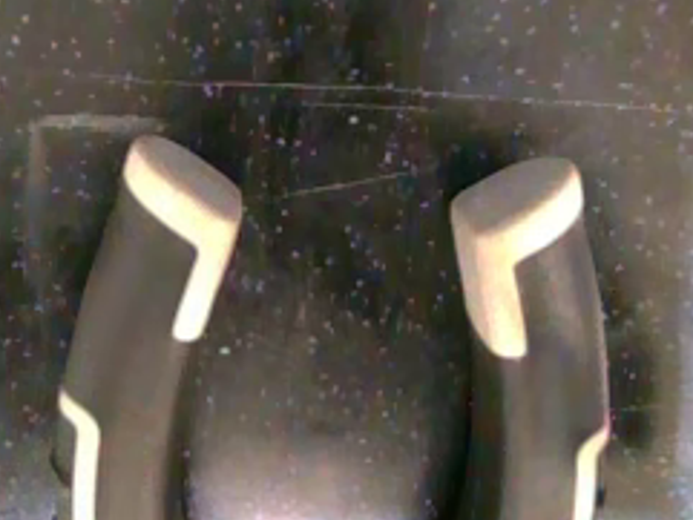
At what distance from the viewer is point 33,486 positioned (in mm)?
109

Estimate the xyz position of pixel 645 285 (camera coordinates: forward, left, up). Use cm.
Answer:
(11.0, -3.4, -0.3)

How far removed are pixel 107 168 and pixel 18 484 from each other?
0.040 meters

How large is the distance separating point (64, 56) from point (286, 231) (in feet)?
0.099

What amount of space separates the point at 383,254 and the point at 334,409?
0.020 m

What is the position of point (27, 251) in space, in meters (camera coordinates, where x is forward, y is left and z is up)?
(0.101, 0.036, 0.001)

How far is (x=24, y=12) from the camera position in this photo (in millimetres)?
93

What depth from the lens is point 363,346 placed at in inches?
4.26

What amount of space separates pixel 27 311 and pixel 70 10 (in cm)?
3.4

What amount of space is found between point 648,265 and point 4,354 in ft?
0.242

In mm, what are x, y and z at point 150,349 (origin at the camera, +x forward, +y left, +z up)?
(88, 19, -8)

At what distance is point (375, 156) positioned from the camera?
102 mm

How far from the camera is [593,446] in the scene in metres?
0.097

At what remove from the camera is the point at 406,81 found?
0.100 m

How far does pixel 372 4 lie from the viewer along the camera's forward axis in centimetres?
9.7

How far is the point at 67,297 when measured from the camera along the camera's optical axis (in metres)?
0.102

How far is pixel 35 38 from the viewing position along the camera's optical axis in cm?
9.4

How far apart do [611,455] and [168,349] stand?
57mm
